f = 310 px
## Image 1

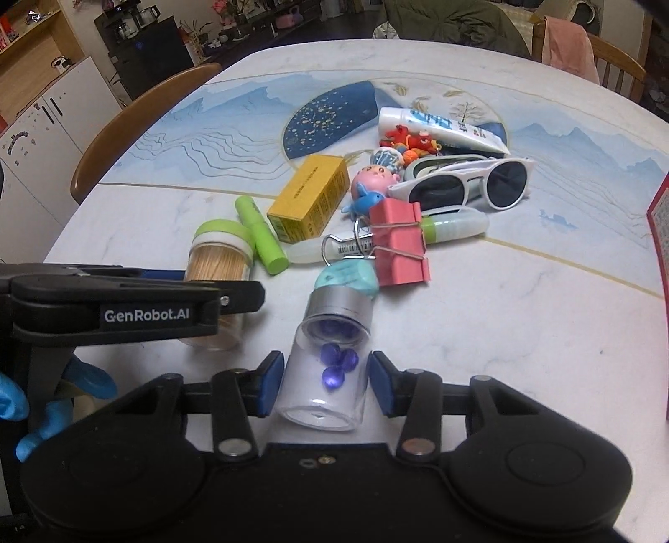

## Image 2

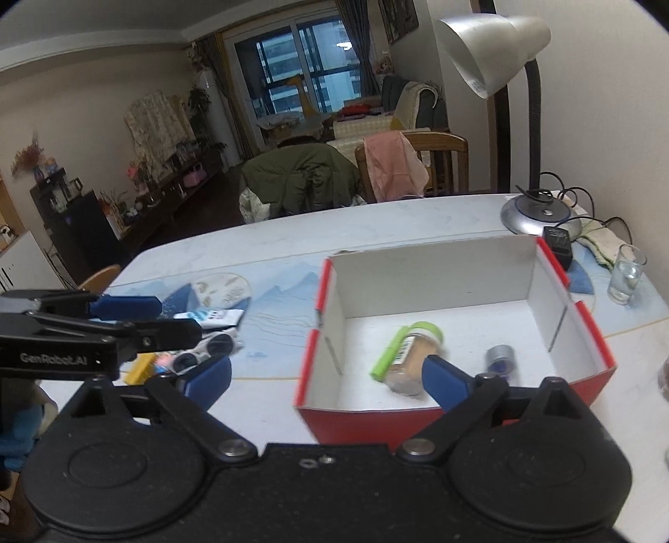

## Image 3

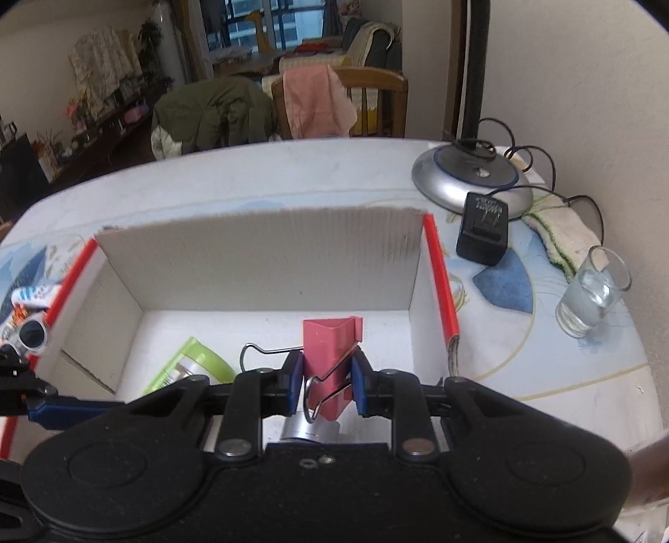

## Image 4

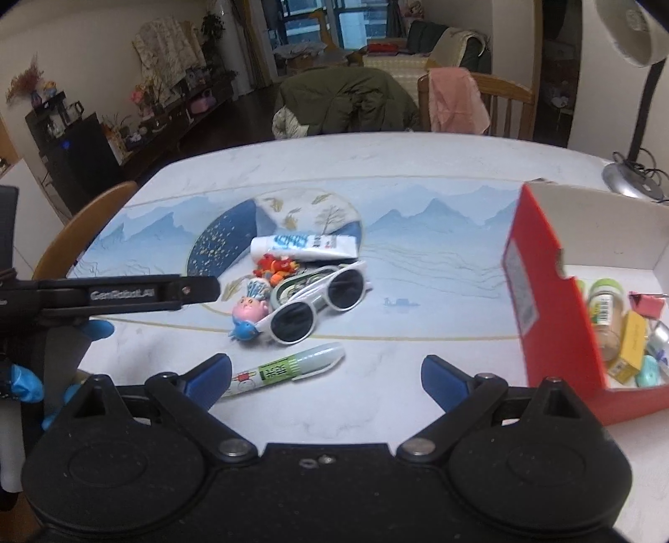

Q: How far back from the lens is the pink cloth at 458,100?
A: About 91.0 centimetres
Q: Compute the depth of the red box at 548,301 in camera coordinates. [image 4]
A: About 20.7 centimetres
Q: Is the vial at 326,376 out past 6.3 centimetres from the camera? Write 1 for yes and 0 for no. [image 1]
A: 1
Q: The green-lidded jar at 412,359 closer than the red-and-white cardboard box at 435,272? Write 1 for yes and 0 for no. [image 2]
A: 1
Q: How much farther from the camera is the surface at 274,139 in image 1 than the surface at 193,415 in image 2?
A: 25.5 centimetres
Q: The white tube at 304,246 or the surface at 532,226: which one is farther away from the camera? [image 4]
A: The white tube at 304,246
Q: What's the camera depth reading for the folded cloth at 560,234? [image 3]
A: About 30.5 centimetres
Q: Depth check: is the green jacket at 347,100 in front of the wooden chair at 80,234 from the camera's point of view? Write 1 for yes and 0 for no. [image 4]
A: 0
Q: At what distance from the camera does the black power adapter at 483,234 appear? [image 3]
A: About 28.4 centimetres
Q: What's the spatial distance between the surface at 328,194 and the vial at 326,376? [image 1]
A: About 13.9 centimetres
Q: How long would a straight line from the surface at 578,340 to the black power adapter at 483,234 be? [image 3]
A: About 14.9 centimetres
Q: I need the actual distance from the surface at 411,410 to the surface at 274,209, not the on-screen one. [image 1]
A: About 17.5 centimetres
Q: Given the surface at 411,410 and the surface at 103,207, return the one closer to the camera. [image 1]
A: The surface at 411,410
